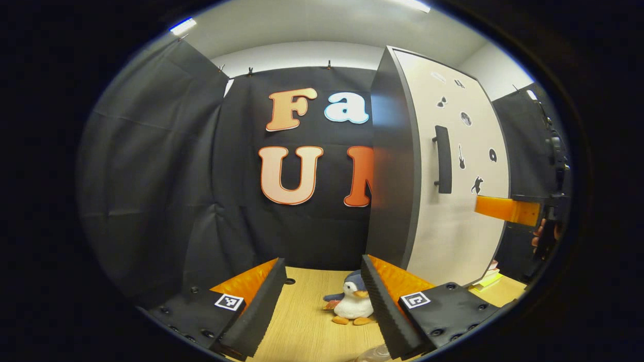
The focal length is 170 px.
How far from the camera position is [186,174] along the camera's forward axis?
57.7cm

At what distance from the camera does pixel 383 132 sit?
0.495 metres

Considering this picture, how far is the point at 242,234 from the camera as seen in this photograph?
2.534ft

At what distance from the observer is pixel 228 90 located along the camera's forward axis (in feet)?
2.624

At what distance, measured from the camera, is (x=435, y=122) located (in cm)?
27.5

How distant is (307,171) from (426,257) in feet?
2.046

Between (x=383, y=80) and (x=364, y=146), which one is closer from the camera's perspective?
(x=383, y=80)

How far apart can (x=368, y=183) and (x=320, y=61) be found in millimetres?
966

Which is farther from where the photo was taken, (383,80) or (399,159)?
(383,80)

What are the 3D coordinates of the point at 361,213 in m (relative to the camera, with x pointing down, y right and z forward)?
(0.168, 0.180, 0.723)

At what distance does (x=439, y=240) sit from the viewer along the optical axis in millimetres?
267

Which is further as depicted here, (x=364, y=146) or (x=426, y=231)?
(x=364, y=146)

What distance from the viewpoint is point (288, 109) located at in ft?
2.635

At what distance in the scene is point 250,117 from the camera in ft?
2.666

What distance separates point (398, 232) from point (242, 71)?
1356 mm

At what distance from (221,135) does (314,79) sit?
25.86 inches

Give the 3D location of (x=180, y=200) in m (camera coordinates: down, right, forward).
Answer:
(0.091, -0.625, 0.525)
